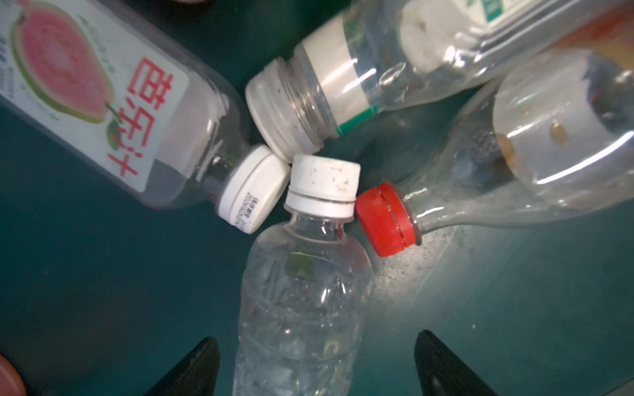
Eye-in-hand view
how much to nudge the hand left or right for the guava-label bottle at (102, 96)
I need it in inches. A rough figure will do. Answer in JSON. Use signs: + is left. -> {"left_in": 3}
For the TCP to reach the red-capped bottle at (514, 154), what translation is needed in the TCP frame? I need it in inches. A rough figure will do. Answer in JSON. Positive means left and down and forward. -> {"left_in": -3, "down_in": -3, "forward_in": 1}
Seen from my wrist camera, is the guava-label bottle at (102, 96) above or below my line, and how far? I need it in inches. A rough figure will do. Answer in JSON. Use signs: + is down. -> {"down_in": -4}
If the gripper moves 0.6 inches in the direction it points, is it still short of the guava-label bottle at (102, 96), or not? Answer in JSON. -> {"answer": true}
